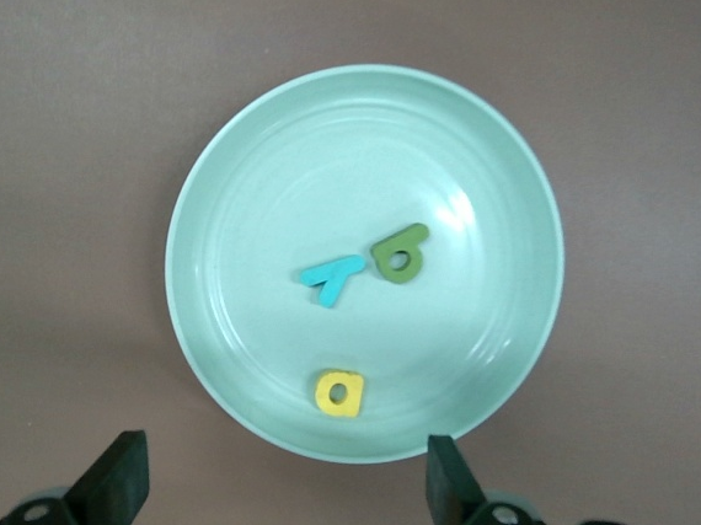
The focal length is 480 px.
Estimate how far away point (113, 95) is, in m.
0.239
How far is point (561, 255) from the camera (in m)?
0.239
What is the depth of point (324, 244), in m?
0.252
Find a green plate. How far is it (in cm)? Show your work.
Position in the image: (351, 154)
Edge pixels: (166, 264), (562, 264)
Span in pixels = 562 - 166 = 396 px
Physical span ≈ 19.6 cm
Depth = focal length * physical span / span in pixels = 480 * 19.6 / 396 = 23.8 cm
